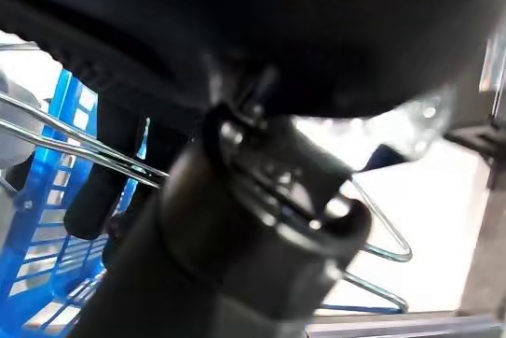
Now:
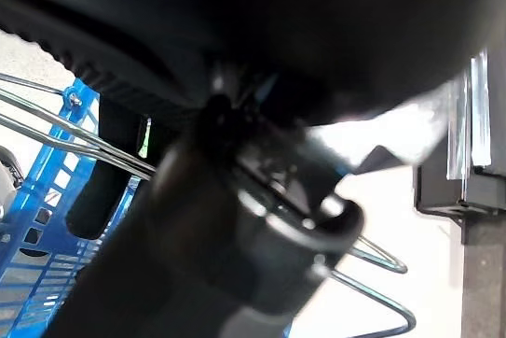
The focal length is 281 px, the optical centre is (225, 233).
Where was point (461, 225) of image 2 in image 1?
[491, 167]
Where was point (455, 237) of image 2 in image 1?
[480, 179]
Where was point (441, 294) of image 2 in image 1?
[448, 239]
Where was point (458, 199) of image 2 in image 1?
[487, 114]
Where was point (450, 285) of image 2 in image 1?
[462, 231]
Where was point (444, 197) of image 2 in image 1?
[473, 115]
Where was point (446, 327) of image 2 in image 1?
[446, 276]
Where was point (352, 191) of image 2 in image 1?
hidden
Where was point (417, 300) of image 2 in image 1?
[417, 237]
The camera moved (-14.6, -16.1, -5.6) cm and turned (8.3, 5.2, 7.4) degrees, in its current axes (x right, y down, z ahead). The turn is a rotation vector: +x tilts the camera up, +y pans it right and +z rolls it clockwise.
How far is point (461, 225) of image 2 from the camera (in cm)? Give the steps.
Match in image 1: (491, 167)
Lens distortion: small
With the camera's turn undone = (491, 167) rotated by (-8.3, -5.2, -7.4) degrees = (433, 183)
Parallax in y = 183 - 225 = -42 px
Pixels from centre = 183 - 233 = -50 px
Depth = (focal length * move down - pixels from centre * move ahead) / parallax = (281 * (-16.1) - (-50) * (-5.6)) / (-42) = (-4524.1 - 280) / (-42) = -4804.1 / (-42) = 114.4 cm
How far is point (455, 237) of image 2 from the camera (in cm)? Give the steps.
Match in image 1: (480, 179)
Lens distortion: small
With the camera's turn undone = (480, 179) rotated by (-8.3, -5.2, -7.4) degrees = (426, 195)
Parallax in y = 195 - 237 = -42 px
Pixels from centre = 195 - 233 = -38 px
Depth = (focal length * move down - pixels from centre * move ahead) / parallax = (281 * (-16.1) - (-38) * (-5.6)) / (-42) = (-4524.1 - 212.8) / (-42) = -4736.9 / (-42) = 112.8 cm
